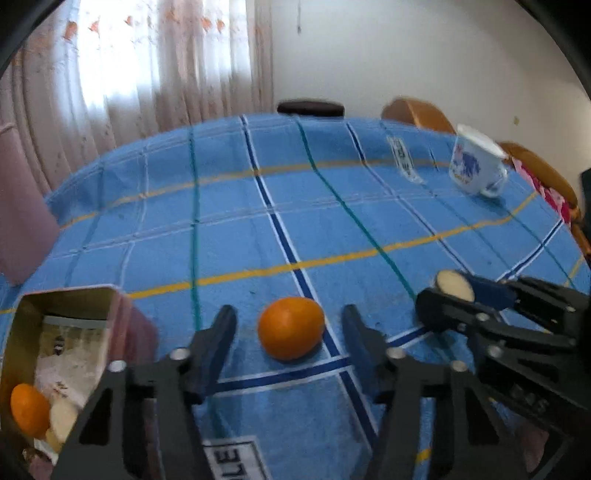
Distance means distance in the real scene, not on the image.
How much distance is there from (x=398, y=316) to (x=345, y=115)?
2.396 meters

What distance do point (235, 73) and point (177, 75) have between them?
30.37 inches

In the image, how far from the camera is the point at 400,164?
1.000 feet

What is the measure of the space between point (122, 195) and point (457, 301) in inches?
14.66

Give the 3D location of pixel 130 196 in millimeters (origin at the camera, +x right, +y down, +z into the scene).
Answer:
(-215, -76, 245)

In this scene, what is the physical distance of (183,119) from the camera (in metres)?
1.009

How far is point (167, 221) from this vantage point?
0.214m

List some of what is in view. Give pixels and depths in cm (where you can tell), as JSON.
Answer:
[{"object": "tin", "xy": [62, 332]}, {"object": "orange", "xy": [291, 328], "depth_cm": 11.0}]

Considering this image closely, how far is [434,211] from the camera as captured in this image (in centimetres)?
23.2

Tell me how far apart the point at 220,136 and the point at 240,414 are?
1.012 feet

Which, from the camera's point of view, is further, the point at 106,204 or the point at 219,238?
the point at 106,204

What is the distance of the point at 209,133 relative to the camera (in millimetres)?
269

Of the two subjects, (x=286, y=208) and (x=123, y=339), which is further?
(x=286, y=208)

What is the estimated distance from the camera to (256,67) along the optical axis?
4.930 ft

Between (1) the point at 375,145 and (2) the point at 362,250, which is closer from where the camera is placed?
(2) the point at 362,250

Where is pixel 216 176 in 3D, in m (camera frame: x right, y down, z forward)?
(-0.093, -0.097, 0.267)

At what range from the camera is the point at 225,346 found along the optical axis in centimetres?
9.6

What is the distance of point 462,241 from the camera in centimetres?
19.2
